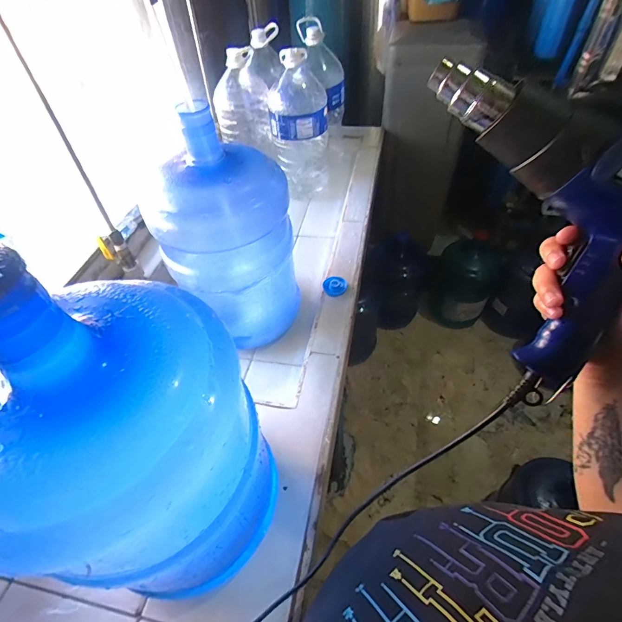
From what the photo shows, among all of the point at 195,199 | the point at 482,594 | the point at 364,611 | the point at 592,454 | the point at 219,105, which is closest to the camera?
the point at 482,594

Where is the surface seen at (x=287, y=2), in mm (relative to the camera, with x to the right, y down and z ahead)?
(-82, -1082, 1288)

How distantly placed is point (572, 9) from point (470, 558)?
98.9 cm

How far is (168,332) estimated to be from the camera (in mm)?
302

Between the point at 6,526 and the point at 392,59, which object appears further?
the point at 392,59

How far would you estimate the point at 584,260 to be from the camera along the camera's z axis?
301 millimetres

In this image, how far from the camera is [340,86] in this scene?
103.6 cm

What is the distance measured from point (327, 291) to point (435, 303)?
98.6 cm

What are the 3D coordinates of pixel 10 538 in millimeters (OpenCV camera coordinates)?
(-189, 143, 231)

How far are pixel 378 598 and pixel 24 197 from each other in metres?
0.793

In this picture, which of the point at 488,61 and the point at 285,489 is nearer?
the point at 285,489

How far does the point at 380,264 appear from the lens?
4.941 ft

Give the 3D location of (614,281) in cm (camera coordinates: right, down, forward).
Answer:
(24.4, -2.3, 29.5)

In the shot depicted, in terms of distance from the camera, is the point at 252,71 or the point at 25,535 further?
the point at 252,71

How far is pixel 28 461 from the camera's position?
0.776 feet

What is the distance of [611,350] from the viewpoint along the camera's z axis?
326 mm

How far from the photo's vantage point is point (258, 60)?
1031mm

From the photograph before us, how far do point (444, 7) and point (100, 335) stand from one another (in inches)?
47.21

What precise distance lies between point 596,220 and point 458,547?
26.5 cm

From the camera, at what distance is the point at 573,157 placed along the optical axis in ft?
0.851

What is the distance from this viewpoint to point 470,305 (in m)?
1.620

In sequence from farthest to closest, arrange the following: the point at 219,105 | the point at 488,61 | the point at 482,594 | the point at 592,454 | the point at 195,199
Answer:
1. the point at 488,61
2. the point at 219,105
3. the point at 195,199
4. the point at 592,454
5. the point at 482,594

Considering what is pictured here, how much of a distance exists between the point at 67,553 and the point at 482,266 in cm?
153.0
